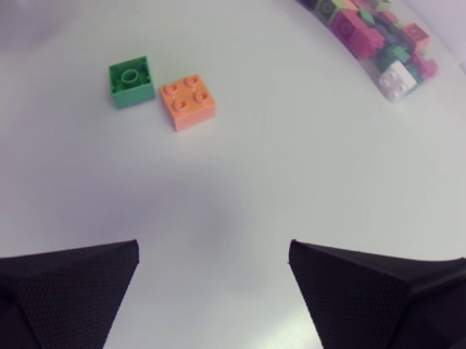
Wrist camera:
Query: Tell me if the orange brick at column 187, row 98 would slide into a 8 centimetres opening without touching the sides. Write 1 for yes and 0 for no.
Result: 1
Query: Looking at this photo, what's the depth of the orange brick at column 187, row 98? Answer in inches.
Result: Its depth is about 6.6 inches.
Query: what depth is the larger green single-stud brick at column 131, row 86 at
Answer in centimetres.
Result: The larger green single-stud brick at column 131, row 86 sits about 17.1 centimetres away.
